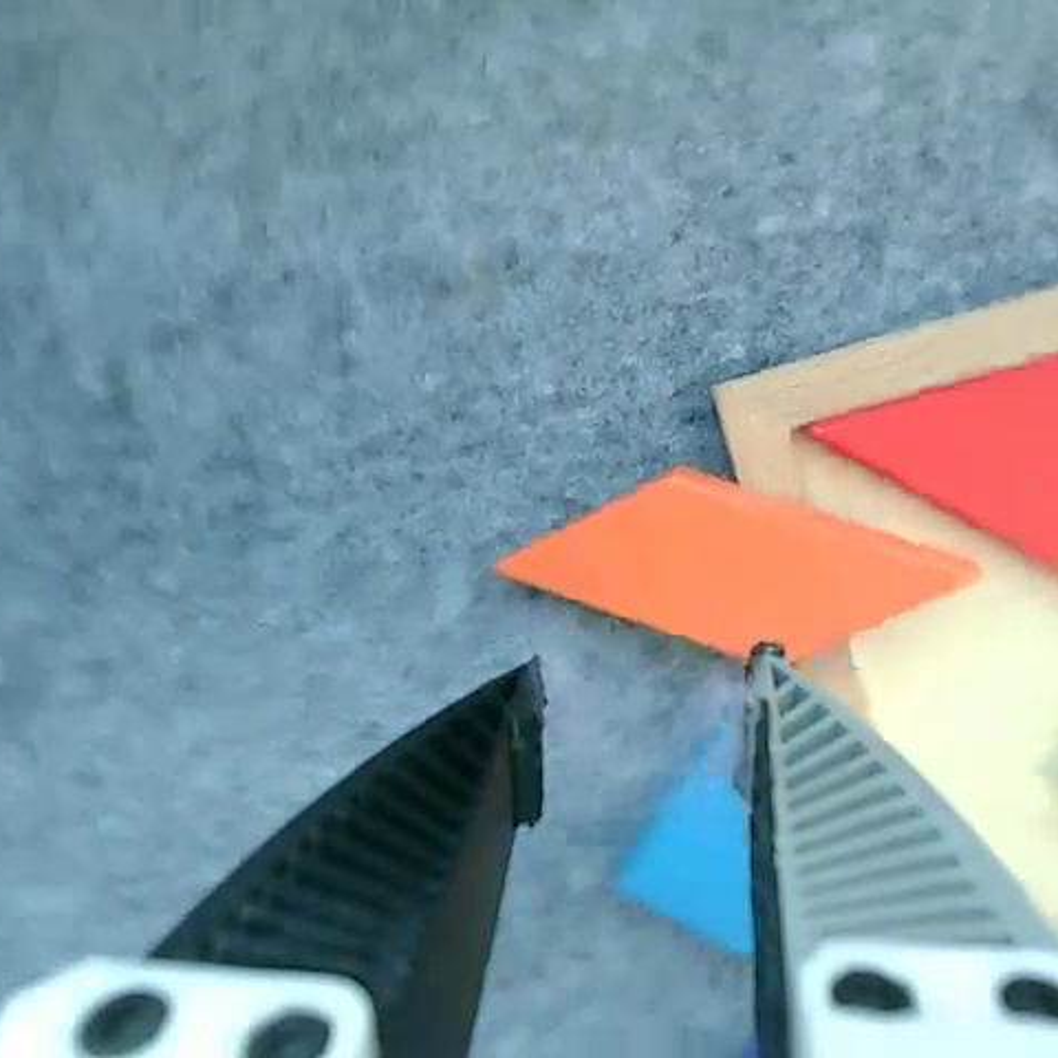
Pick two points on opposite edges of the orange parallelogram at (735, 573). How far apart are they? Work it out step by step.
Actual size ≈ 2.6 cm
Edges: (711, 646), (761, 495)
Size in pixels = √((761 − 711)² + (646 − 495)²) = 159 px
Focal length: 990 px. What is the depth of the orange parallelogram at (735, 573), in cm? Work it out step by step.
Depth = focal length × actual size ÷ size in pixels = 990 × 2.6 ÷ 159 = 16.2 cm
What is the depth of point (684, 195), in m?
0.153
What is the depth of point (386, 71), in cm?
15.2
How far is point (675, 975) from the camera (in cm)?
18.2
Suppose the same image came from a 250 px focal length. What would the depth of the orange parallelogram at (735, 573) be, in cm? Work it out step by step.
Depth = focal length × actual size ÷ size in pixels = 250 × 2.6 ÷ 159 = 4.1 cm
